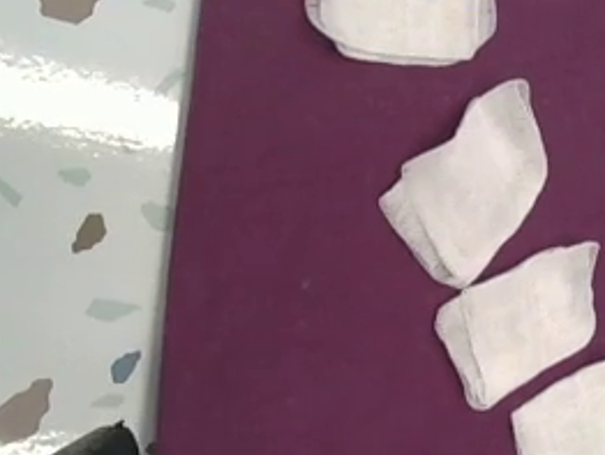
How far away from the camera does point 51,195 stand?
0.878 ft

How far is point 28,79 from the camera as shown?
0.869 ft

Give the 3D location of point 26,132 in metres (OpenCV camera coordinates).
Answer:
(-0.075, -0.026, 0.265)

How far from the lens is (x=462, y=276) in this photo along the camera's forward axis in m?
0.328

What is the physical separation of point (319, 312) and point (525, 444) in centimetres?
11.0

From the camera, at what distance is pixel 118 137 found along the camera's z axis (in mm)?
276

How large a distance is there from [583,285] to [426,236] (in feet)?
0.275

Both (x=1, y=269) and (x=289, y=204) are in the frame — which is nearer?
(x=1, y=269)

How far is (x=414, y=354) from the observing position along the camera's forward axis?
12.71 inches

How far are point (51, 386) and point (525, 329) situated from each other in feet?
0.580

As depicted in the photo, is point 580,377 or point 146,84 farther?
point 580,377

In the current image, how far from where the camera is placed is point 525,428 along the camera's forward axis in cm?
34.8

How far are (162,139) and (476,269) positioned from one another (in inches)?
4.87

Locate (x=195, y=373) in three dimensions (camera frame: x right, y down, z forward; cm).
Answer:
(-3.2, 4.5, 28.4)

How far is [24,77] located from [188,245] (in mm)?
65

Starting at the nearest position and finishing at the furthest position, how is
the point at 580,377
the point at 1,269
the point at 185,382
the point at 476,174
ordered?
the point at 1,269 → the point at 185,382 → the point at 476,174 → the point at 580,377

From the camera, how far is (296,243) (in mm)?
301

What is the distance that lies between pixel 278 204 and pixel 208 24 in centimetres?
5.9

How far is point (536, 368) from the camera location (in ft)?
1.147

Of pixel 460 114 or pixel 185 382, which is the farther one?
pixel 460 114

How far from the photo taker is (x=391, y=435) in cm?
31.9

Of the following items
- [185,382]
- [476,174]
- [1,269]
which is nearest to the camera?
[1,269]

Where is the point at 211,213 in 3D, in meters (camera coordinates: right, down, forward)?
(-0.027, -0.004, 0.287)
